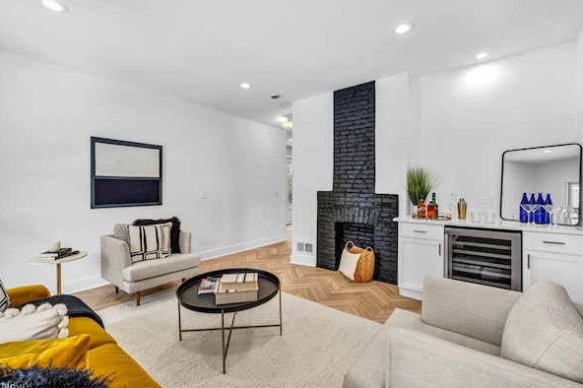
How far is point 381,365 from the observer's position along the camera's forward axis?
125cm

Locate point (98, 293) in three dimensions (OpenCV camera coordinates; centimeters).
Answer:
(-223, 115, 314)

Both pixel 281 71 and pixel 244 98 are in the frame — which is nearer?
pixel 281 71

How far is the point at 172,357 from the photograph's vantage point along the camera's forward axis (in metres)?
1.97

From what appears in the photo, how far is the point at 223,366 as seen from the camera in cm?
185

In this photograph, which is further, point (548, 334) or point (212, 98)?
point (212, 98)

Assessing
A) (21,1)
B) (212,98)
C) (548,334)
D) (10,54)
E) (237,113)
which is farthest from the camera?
(237,113)

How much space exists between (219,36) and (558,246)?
11.3 feet

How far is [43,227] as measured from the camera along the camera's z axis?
2968 millimetres

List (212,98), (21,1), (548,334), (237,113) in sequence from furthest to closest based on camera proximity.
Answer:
(237,113) > (212,98) > (21,1) > (548,334)

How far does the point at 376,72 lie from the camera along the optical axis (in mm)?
3386

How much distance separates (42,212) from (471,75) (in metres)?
5.09

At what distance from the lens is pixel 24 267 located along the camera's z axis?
9.37ft

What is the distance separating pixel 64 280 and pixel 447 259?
13.9 ft

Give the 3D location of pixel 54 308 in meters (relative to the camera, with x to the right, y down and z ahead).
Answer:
(-0.95, 0.46, 1.08)

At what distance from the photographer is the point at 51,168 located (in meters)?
3.01

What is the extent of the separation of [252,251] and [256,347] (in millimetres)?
3214

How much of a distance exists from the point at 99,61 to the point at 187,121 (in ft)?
4.96

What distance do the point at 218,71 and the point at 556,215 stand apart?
380 cm

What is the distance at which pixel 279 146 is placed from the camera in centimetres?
622

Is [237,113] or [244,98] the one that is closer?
[244,98]

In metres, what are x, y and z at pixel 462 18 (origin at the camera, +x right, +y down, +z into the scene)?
(1.41, -1.46, 2.28)

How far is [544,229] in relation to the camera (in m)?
2.37
